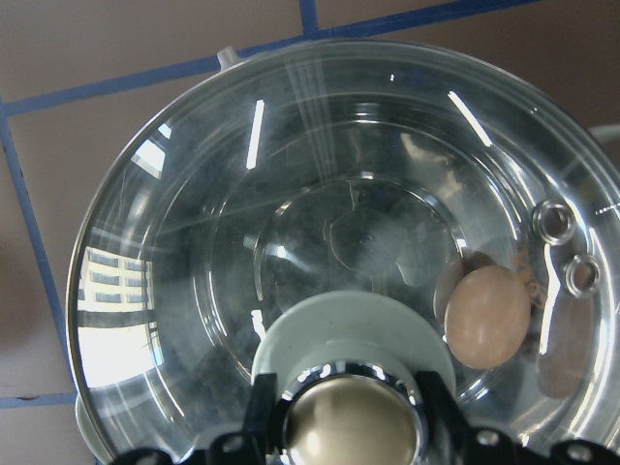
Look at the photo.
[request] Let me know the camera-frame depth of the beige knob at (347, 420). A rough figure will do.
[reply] approximately 13 centimeters
